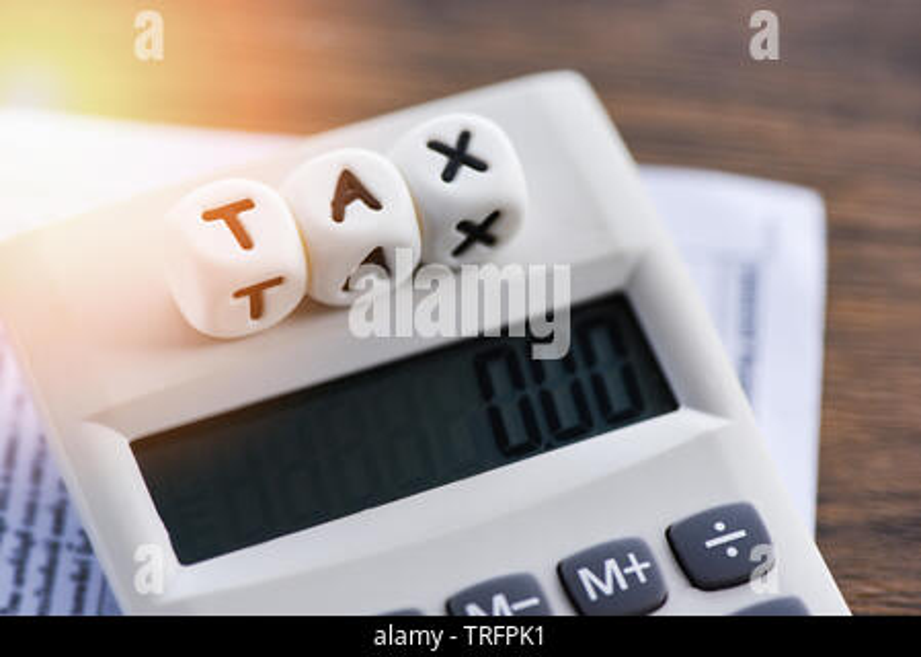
What's the minimum gripper opening that fits around the white letter cube at column 234, row 257?
=> 0.5 in wide.
What is the longest dimension of the letter dice row at column 341, row 226?
=> Roughly 1.3 in.
Next: overall length of the calculator lcd display at column 394, row 430.
=> About 1.9 in.
